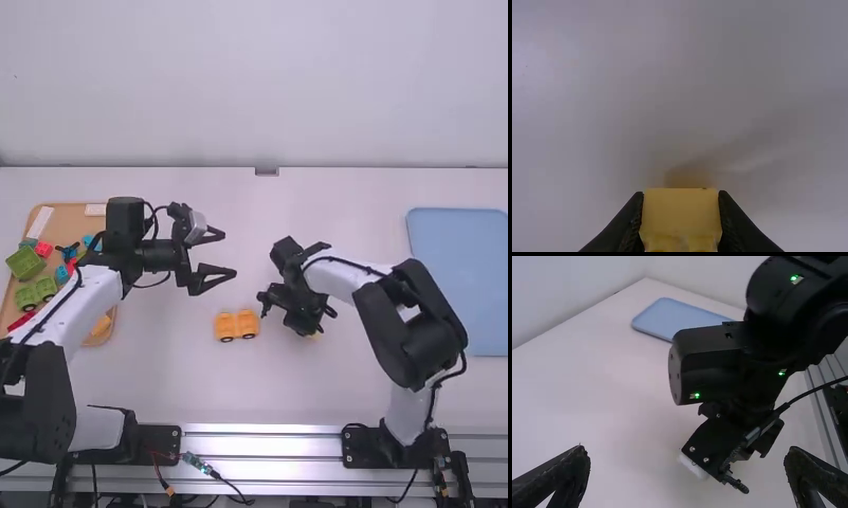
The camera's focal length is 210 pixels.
What is the depth value of pixel (752, 126)? (Unit: cm) Round it. Just the number.
8
What is the depth value of the yellow block at pixel (680, 213)? (Unit: cm) Round it. Just the number.
8
What is the depth value of pixel (714, 78)? (Unit: cm) Round it. Just the number.
7
